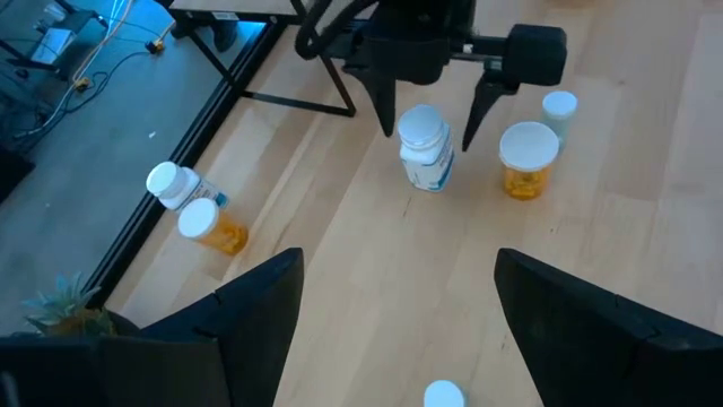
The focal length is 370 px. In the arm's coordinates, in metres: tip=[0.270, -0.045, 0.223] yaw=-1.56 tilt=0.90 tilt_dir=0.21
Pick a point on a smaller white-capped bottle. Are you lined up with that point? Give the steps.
Smaller white-capped bottle: pixel (560, 101)
Where the gripper would land if lowered straight down: (447, 366)
Offset right in the image ≈ 0.124 m
Offset up in the image ≈ 0.197 m
Image right, in the arm's axes = (cos(yaw), sin(yaw)) = (cos(-1.56), sin(-1.56)) = (0.011, -1.000)
Image up, in the arm's axes = (-sin(yaw), cos(yaw)) = (1.000, 0.011)
Move = offset right * image right + offset up * image up = 0.124 * (0.011, -1.000) + 0.197 * (1.000, 0.011) = (0.198, -0.122) m
New position = tip + move = (0.270, -0.045) + (0.198, -0.122) = (0.468, -0.167) m
Distance to move = sqrt(0.198^2 + (-0.122)^2) = 0.233 m
Lined up (within 0.02 m)? 0.233 >= 0.02, so no
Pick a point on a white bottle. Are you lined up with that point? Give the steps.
White bottle: pixel (427, 150)
Where the gripper would land if lowered straight down: (447, 366)
Offset right in the image ≈ 0.007 m, after correcting for the viewing angle (in raw pixels, the point is left of the landing spot)
Offset up in the image ≈ 0.169 m
Image right, in the arm's axes = (cos(yaw), sin(yaw)) = (cos(-1.56), sin(-1.56)) = (0.011, -1.000)
Image up, in the arm's axes = (-sin(yaw), cos(yaw)) = (1.000, 0.011)
Move = offset right * image right + offset up * image up = 0.007 * (0.011, -1.000) + 0.169 * (1.000, 0.011) = (0.169, -0.005) m
New position = tip + move = (0.270, -0.045) + (0.169, -0.005) = (0.439, -0.050) m
Distance to move = sqrt(0.169^2 + (-0.005)^2) = 0.169 m
Lined up (within 0.02 m)? 0.169 >= 0.02, so no
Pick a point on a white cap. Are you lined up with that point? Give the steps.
White cap: pixel (531, 141)
Where the gripper would land if lowered straight down: (447, 366)
Offset right in the image ≈ 0.092 m
Offset up in the image ≈ 0.158 m
Image right, in the arm's axes = (cos(yaw), sin(yaw)) = (cos(-1.56), sin(-1.56)) = (0.011, -1.000)
Image up, in the arm's axes = (-sin(yaw), cos(yaw)) = (1.000, 0.011)
Move = offset right * image right + offset up * image up = 0.092 * (0.011, -1.000) + 0.158 * (1.000, 0.011) = (0.159, -0.090) m
New position = tip + move = (0.270, -0.045) + (0.159, -0.090) = (0.429, -0.135) m
Distance to move = sqrt(0.159^2 + (-0.090)^2) = 0.183 m
Lined up (within 0.02 m)? 0.183 >= 0.02, so no
